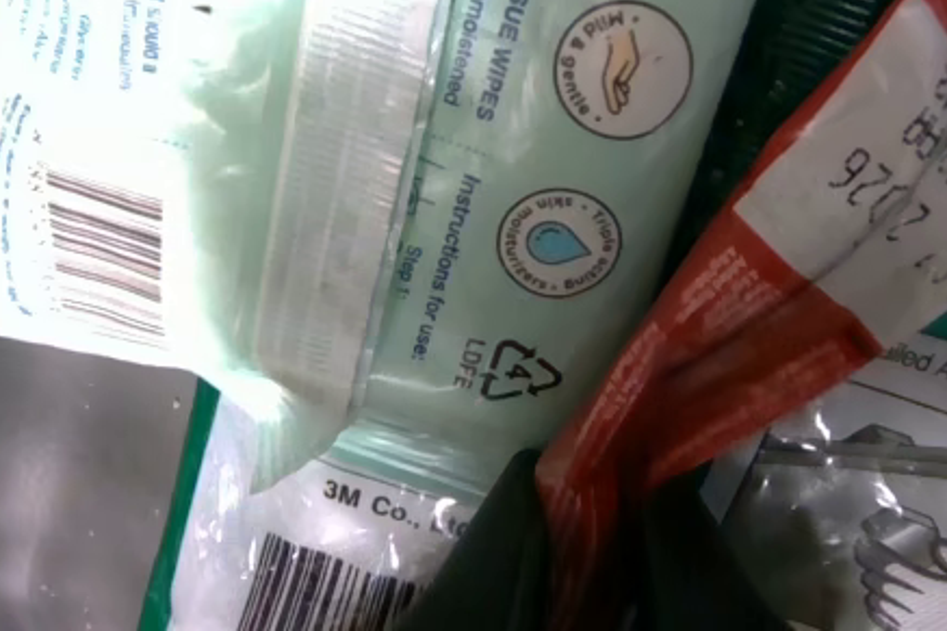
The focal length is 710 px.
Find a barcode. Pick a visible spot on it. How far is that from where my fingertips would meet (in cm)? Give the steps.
Where the fingertips would meet: at (572, 491), depth ≈ 9.5 cm
Barcode: at (105, 217), depth ≈ 7.7 cm
Ahead = object depth − fingertip depth = 7.7 − 9.5 = -1.8 cm
Right of the fingertips ≈ -5.1 cm
Down from the fingertips ≈ -3.6 cm
Straight-line distance = √(ahead² + right² + down²) = √((-1.8)² + (-5.1)² + (-3.6)²) = 6.5 cm
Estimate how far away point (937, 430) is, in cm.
8.7
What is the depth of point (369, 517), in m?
0.10
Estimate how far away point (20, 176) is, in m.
0.08
